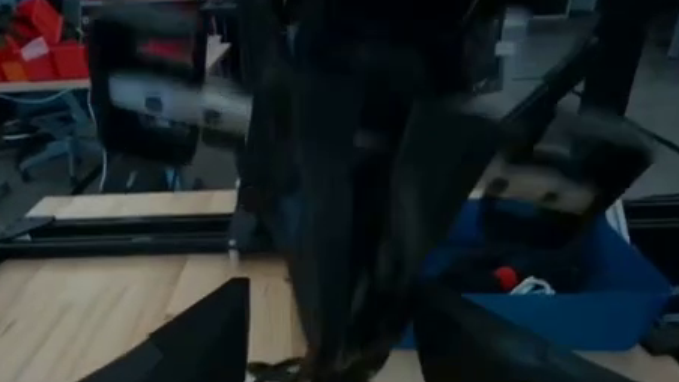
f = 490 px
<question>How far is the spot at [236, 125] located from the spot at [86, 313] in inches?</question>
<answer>17.3</answer>
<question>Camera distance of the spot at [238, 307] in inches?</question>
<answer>3.4</answer>
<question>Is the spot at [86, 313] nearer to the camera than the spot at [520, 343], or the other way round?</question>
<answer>spot at [520, 343]</answer>
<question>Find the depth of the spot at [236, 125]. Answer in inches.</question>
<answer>6.2</answer>
